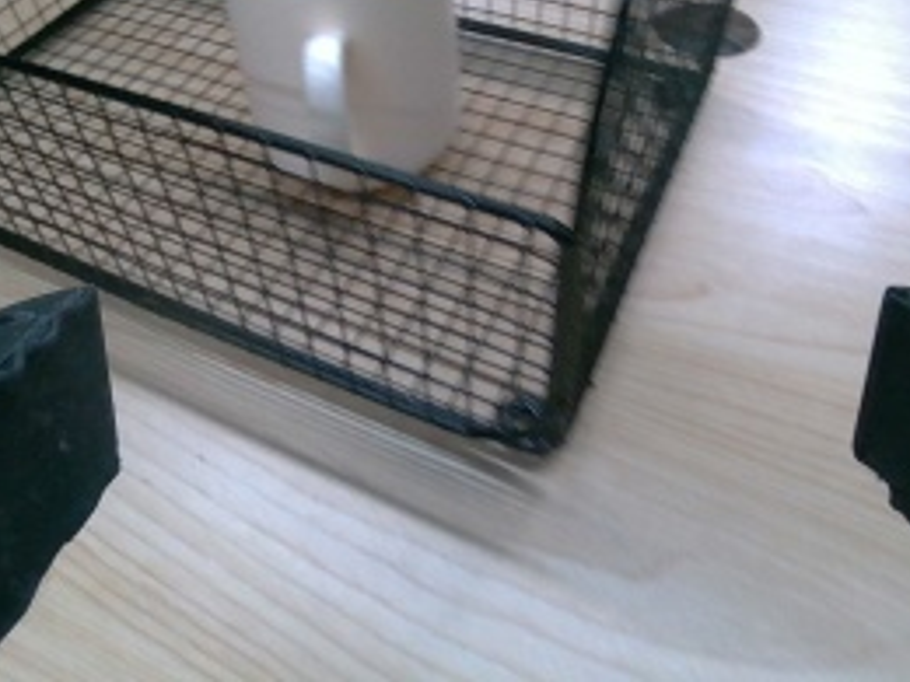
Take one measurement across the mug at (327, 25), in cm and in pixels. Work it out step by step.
True size: about 7.5 cm
Opposite edges: (231, 33), (451, 16)
Size in the image = sqrt((451 - 231)^2 + (33 - 16)^2) = 221 px
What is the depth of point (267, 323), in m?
0.269
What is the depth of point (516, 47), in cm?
36.5
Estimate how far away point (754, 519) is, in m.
0.214
